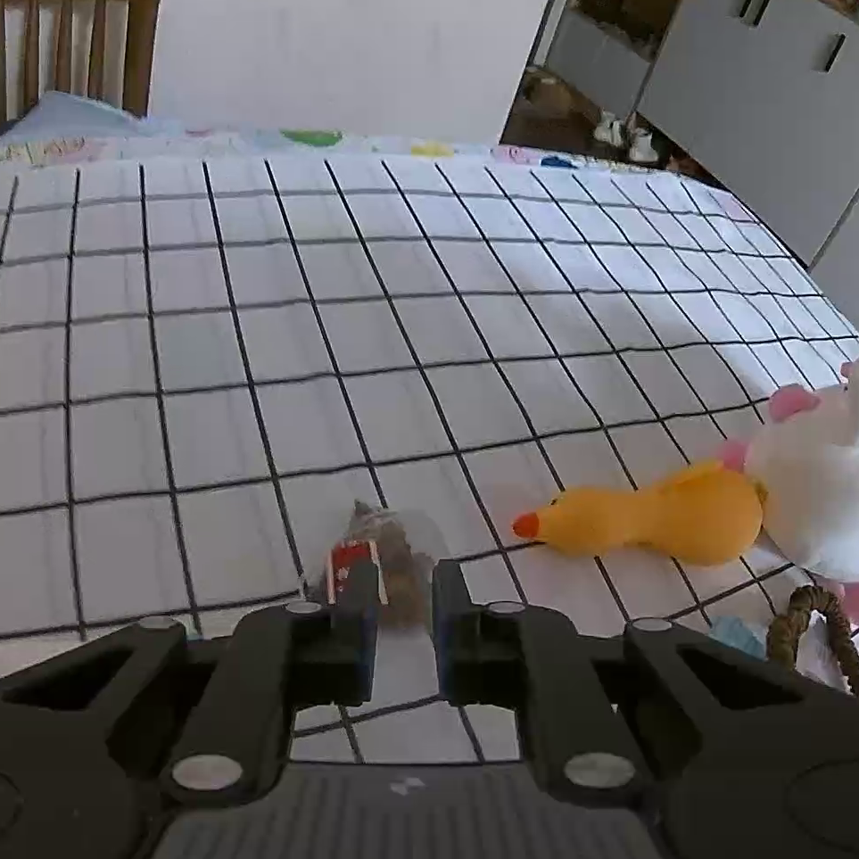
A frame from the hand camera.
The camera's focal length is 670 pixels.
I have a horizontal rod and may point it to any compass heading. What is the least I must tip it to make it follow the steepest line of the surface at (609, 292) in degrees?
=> 0 deg
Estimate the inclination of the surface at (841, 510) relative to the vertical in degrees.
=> 18 deg
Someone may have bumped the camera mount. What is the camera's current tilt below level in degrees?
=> 48 deg
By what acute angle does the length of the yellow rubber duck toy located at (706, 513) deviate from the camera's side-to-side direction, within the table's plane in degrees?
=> 1 deg
